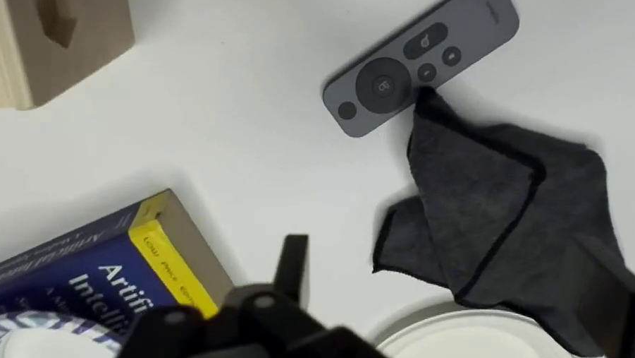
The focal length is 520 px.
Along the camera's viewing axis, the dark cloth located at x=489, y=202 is 37 cm out.
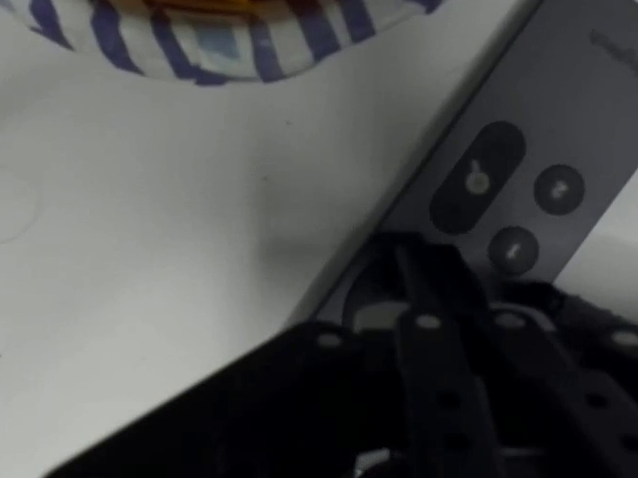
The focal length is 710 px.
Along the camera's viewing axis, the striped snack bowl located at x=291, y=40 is 15 cm out.
